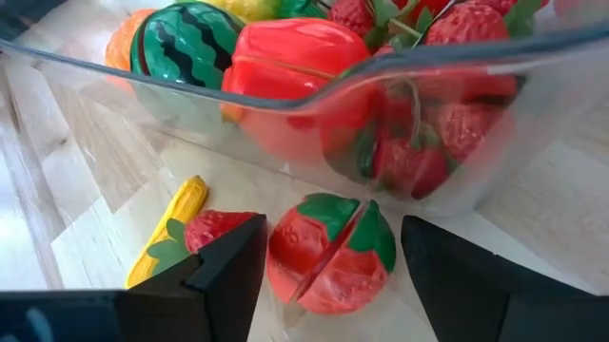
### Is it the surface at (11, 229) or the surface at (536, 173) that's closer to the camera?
The surface at (536, 173).

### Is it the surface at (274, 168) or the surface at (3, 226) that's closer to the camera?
The surface at (274, 168).

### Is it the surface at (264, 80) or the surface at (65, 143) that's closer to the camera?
The surface at (264, 80).

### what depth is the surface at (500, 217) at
11.9 cm.

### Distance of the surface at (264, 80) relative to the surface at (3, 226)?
23.5 cm.

